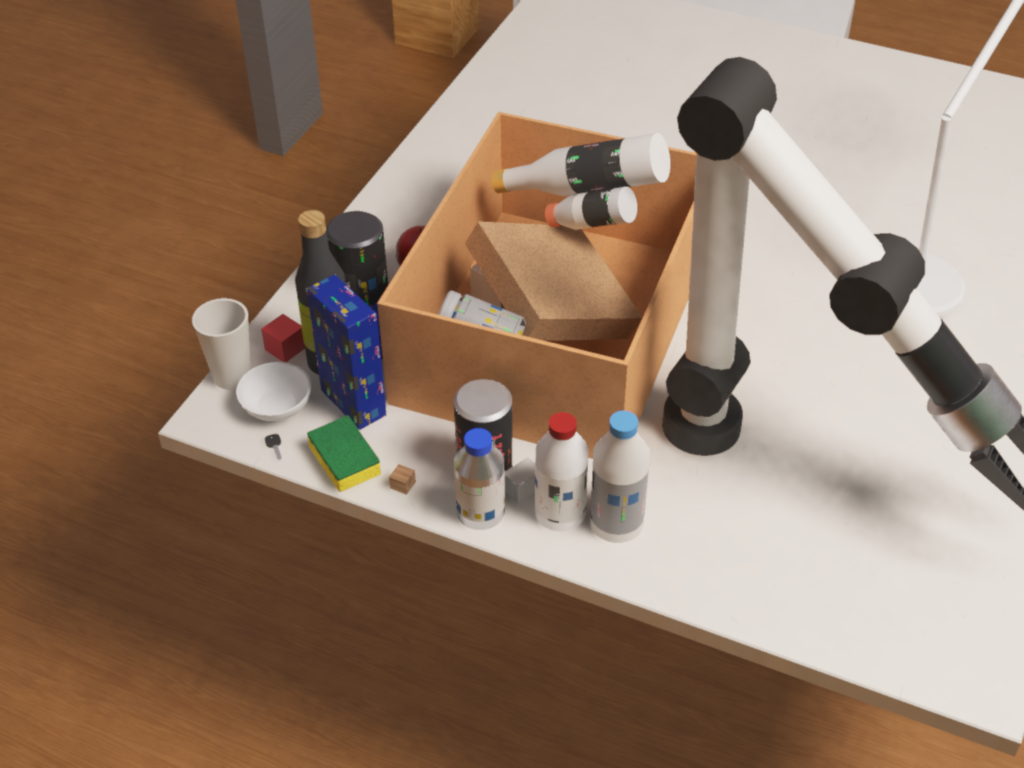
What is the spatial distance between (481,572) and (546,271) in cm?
73.4

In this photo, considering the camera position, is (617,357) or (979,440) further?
(617,357)

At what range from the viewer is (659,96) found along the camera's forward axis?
224.3 cm

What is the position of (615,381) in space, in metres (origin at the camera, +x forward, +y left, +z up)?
(1.619, -0.116, 0.003)

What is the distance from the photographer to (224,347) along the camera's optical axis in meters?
1.75

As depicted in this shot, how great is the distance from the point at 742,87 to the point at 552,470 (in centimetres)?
45.6

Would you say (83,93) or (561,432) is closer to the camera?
(561,432)

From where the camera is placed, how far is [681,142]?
7.087 feet

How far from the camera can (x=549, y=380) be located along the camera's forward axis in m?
1.66

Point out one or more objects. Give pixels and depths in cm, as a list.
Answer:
- key (274, 444): 173.9 cm

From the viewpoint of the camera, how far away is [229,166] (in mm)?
3111

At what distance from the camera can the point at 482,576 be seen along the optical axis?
2348 millimetres

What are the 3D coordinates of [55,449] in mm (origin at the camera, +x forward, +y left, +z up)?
(2546, 803, -115)

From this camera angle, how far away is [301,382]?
1.79 metres

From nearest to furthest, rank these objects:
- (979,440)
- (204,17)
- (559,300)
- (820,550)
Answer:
(979,440), (820,550), (559,300), (204,17)

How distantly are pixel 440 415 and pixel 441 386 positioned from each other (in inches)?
2.06

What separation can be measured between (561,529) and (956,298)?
64.2 cm

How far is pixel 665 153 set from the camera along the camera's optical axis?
178.4 cm
